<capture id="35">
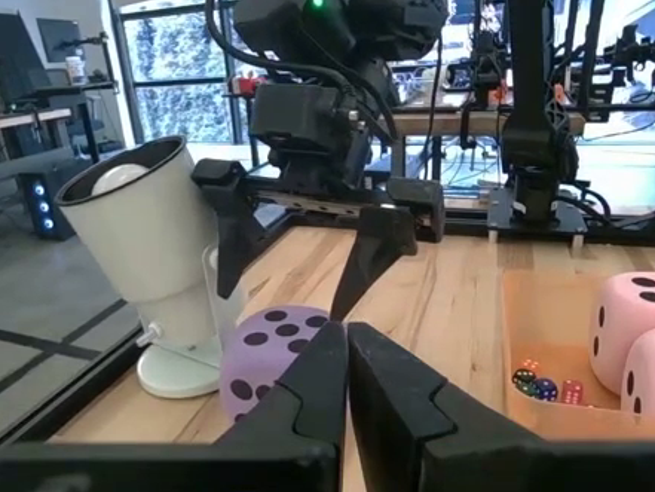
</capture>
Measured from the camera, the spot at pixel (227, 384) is 0.3 metres away.
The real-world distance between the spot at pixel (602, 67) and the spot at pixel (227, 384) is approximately 2.4 metres.
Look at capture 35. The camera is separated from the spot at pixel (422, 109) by 2.1 metres.
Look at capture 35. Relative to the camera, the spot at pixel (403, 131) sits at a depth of 2.0 metres.
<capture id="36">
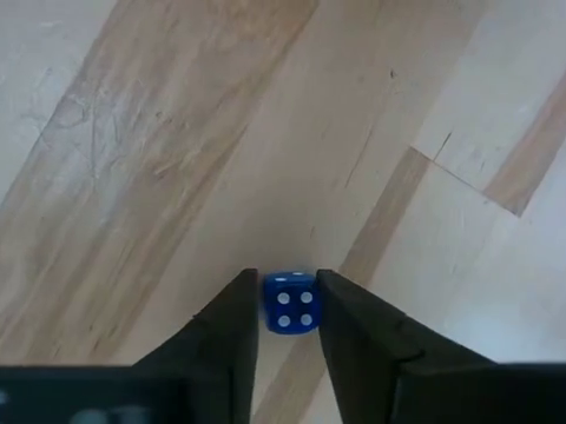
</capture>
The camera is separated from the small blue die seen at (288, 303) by 0.1 metres.
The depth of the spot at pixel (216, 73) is 0.1 metres.
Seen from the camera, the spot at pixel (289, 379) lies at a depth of 0.1 metres.
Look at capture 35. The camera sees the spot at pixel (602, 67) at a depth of 2.1 metres.
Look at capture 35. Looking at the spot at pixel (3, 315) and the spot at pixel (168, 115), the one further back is the spot at pixel (168, 115).
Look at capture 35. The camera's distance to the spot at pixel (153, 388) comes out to 0.4 metres.
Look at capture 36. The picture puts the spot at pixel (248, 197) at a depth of 0.1 metres.
